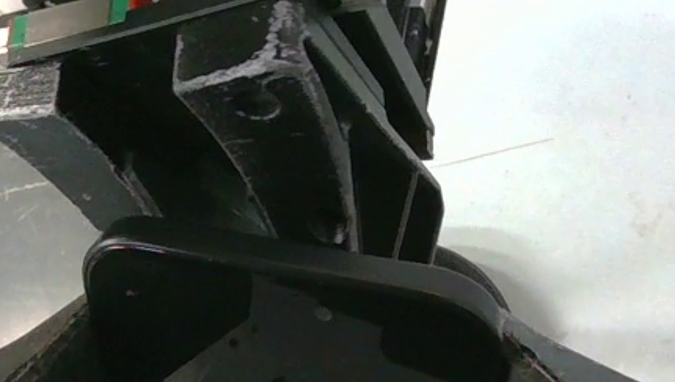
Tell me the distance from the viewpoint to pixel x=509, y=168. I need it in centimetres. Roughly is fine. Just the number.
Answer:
39
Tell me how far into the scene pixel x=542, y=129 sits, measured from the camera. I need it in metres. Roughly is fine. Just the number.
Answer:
0.39
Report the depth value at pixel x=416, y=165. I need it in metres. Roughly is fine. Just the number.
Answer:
0.16
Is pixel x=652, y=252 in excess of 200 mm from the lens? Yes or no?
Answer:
yes
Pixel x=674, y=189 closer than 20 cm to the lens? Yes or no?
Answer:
no
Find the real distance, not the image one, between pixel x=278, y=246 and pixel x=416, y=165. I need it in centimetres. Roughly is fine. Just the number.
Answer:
6
